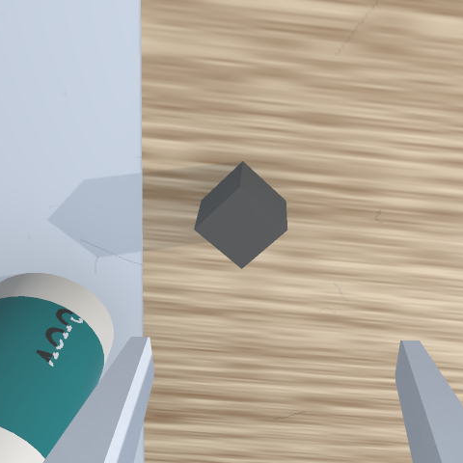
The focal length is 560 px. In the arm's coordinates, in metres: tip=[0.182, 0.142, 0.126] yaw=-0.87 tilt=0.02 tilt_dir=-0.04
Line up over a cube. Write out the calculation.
Cube: at (242, 215)
Where the gripper would land: (273, 141)
Error right in the image: about -0.009 m
Error up in the image: about -0.017 m
Image right, in the arm's axes = (cos(yaw), sin(yaw)) = (cos(-0.87), sin(-0.87)) = (0.645, -0.764)
Image up, in the arm's axes = (-sin(yaw), cos(yaw)) = (0.764, 0.645)
Move = error right * image right + error up * image up = -0.009 * (0.645, -0.764) + (-0.017) * (0.764, 0.645) = (-0.019, -0.004) m
Goal = tip + move = (0.182, 0.142) + (-0.019, -0.004) = (0.163, 0.138) m
Distance to move = sqrt((-0.019)^2 + (-0.004)^2) = 0.019 m
Lined up before the move (within 0.02 m)? 0.019 < 0.02, so yes
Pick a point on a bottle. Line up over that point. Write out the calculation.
Bottle: at (6, 378)
Where the gripper would land: (273, 141)
Error right in the image: about -0.078 m
Error up in the image: about -0.054 m
Image right, in the arm's axes = (cos(yaw), sin(yaw)) = (cos(-0.87), sin(-0.87)) = (0.645, -0.764)
Image up, in the arm's axes = (-sin(yaw), cos(yaw)) = (0.764, 0.645)
Move = error right * image right + error up * image up = -0.078 * (0.645, -0.764) + (-0.054) * (0.764, 0.645) = (-0.092, 0.025) m
Goal = tip + move = (0.182, 0.142) + (-0.092, 0.025) = (0.090, 0.167) m
Distance to move = sqrt((-0.092)^2 + 0.025^2) = 0.095 m
Lined up before the move (within 0.02 m)? 0.095 >= 0.02, so no
